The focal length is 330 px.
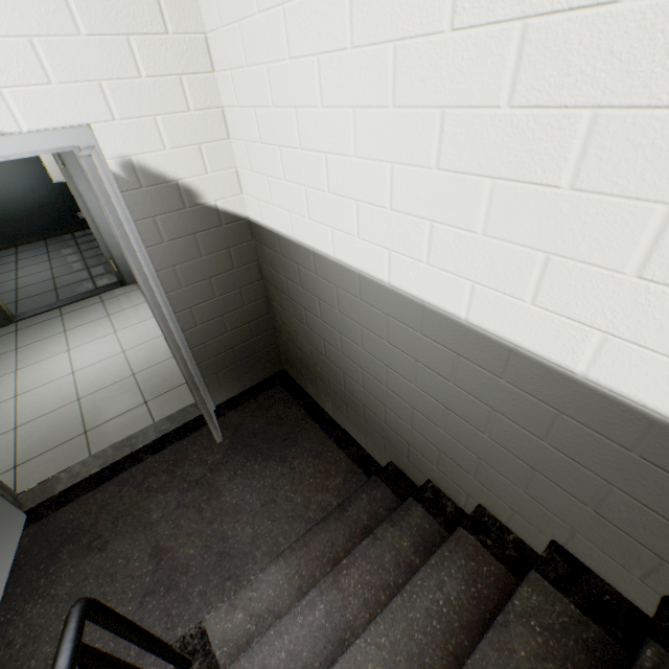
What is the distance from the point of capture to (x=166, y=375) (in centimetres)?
340

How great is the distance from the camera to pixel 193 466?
101 inches

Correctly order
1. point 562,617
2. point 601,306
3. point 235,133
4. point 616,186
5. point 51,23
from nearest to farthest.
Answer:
point 616,186
point 601,306
point 562,617
point 51,23
point 235,133

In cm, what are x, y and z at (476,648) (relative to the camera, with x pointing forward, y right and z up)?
(114, 48, -107)

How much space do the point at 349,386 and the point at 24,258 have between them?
291 inches

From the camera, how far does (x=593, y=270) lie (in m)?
0.86

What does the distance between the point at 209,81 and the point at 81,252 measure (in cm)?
603

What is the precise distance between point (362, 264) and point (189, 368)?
4.50 ft

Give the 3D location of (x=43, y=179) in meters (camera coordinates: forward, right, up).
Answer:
(6.71, -5.84, 3.11)

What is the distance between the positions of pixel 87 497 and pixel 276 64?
298cm

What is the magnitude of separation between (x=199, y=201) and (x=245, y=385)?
1645mm

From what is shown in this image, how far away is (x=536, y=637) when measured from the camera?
3.76 feet

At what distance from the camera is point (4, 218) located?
6621 mm

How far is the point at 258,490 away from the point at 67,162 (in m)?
4.46

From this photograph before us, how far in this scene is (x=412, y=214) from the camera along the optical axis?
48.8 inches

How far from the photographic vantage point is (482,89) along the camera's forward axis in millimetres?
879

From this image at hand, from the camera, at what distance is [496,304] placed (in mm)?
1122

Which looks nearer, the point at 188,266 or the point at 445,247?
the point at 445,247

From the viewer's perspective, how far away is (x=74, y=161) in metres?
4.04

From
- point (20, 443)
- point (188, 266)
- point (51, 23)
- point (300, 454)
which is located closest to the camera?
point (51, 23)

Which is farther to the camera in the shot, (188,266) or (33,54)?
(188,266)

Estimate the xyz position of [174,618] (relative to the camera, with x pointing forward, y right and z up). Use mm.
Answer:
(1826, -876, -1549)

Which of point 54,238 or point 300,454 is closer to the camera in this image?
point 300,454
